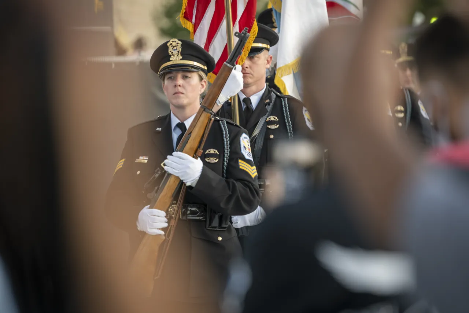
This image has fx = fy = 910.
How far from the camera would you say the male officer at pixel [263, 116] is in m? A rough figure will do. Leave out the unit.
4.3
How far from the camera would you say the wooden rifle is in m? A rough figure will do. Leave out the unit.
3.5
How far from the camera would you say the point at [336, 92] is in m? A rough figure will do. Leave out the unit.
2.0
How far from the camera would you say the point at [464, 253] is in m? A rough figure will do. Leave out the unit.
1.9
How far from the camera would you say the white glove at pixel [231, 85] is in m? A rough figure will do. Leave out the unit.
3.8
